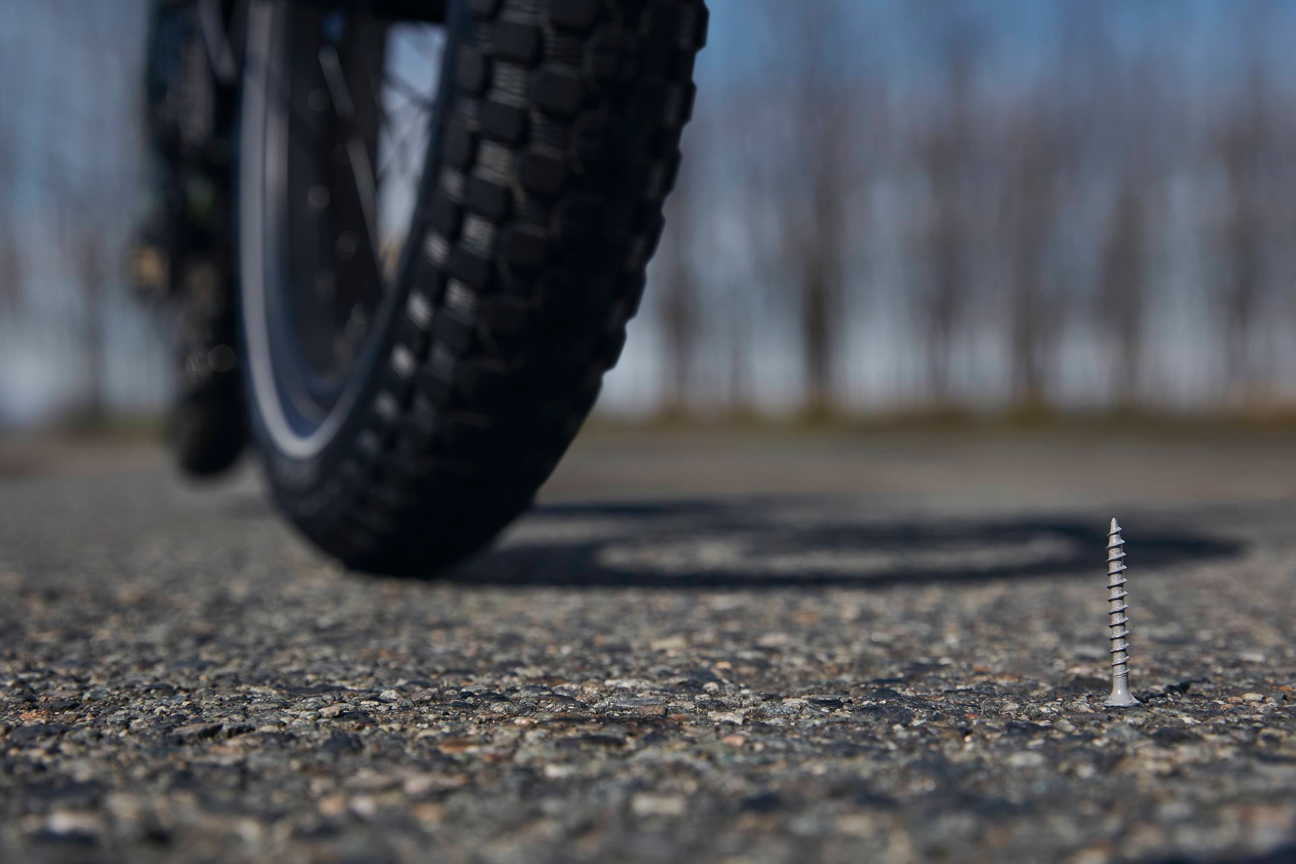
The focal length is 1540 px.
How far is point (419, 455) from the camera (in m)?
0.372
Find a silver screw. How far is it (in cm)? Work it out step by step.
Location: (1117, 619)
Edges: (1113, 517), (1121, 706)
Span in pixels = √((1121 - 1113)² + (706 - 517)²) = 189 px
True span ≈ 3.9 cm
Distance = focal length · true span / span in pixels = 1540 · 3.9 / 189 = 31.8 cm
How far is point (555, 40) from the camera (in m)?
0.346
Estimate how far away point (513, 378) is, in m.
0.362
